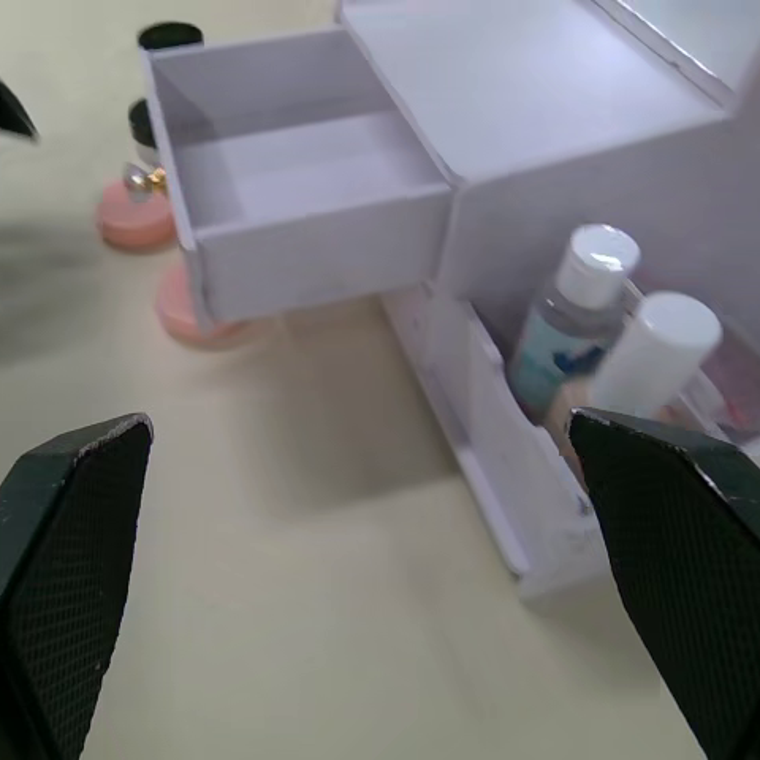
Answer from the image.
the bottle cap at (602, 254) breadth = 0.021 m
